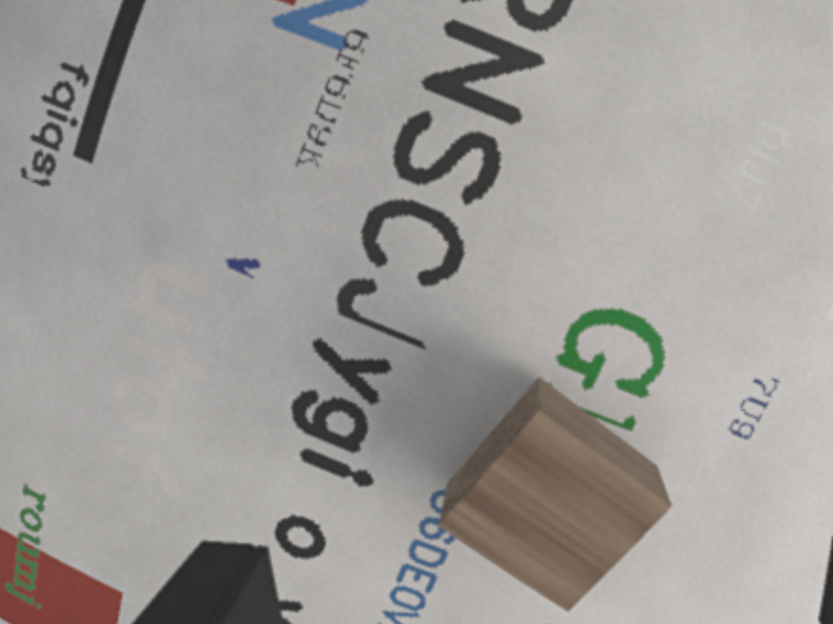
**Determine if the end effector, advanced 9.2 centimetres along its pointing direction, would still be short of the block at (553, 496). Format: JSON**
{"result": false}

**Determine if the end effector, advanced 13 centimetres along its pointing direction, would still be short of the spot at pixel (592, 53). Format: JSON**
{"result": false}

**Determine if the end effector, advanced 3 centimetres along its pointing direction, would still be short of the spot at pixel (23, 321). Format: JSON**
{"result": true}

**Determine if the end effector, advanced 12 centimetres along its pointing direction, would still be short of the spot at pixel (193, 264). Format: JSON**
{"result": false}

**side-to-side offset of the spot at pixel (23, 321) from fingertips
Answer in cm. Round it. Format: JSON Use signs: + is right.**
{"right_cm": -12}

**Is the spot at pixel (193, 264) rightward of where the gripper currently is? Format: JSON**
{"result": false}

